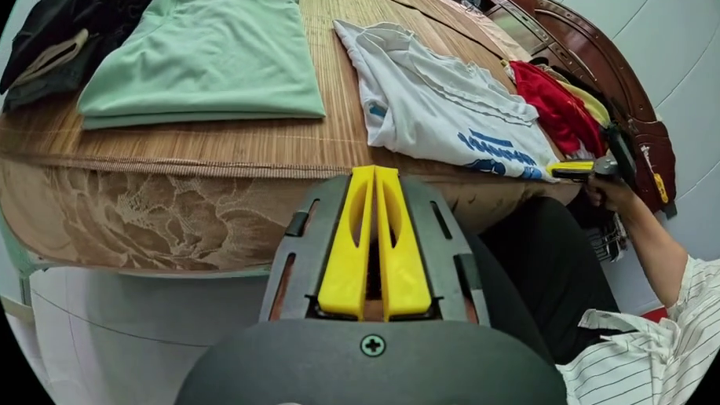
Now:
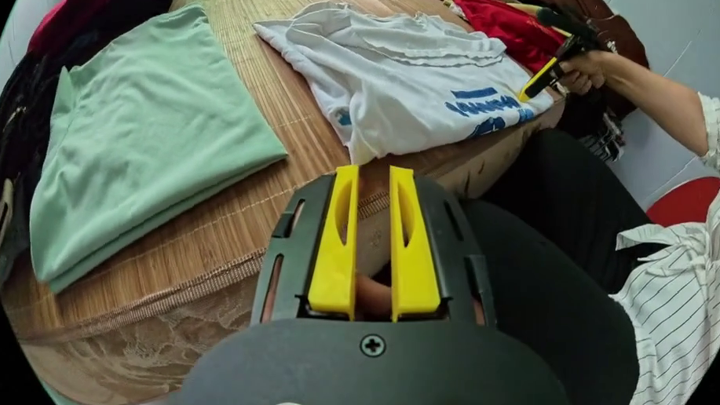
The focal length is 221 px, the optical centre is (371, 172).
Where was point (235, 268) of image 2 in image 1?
[255, 168]
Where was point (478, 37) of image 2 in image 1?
[517, 100]
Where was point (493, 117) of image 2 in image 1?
[496, 160]
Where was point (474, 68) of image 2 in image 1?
[500, 121]
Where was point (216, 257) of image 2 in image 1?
[244, 155]
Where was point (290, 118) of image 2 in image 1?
[336, 97]
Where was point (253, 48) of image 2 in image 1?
[327, 38]
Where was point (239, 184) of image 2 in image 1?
[282, 119]
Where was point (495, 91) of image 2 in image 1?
[511, 145]
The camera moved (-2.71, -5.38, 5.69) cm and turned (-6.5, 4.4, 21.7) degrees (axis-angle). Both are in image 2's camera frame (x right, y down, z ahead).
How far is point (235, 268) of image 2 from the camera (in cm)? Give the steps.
In image 1: (255, 168)
Lens distortion: too large to triangulate
Depth by eye ≈ 14.5 cm
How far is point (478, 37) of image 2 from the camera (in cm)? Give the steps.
In image 1: (517, 100)
Lens distortion: too large to triangulate
Depth by eye ≈ 60.5 cm
